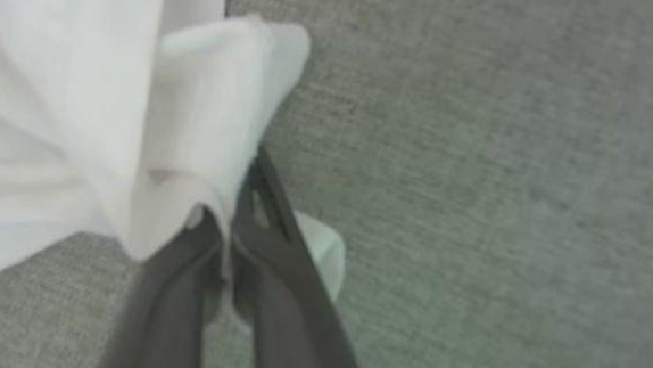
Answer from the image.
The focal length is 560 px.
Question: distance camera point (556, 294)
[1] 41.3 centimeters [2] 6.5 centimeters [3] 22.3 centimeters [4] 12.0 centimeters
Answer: 4

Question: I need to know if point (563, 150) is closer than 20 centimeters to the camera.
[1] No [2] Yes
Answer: 2

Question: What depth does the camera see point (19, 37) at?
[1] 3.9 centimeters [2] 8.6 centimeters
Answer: 2

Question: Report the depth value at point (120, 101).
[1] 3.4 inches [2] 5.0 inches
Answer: 1

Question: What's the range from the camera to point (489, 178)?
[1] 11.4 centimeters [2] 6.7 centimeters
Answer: 1

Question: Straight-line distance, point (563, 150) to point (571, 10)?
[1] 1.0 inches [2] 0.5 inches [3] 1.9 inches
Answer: 1

